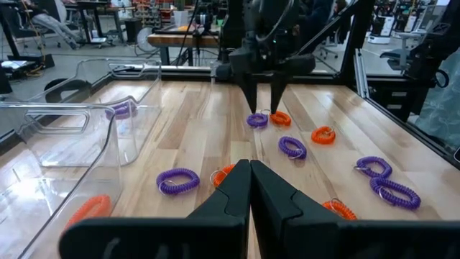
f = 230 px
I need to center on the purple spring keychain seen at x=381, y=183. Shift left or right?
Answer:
Right.
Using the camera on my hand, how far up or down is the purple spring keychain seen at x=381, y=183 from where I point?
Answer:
12.0 centimeters down.
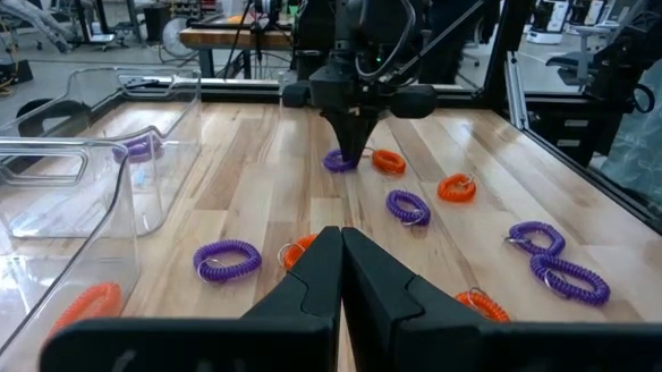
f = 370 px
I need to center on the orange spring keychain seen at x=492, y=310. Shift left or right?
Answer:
Right.
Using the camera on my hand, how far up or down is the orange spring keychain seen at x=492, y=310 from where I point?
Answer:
12.2 centimeters down.
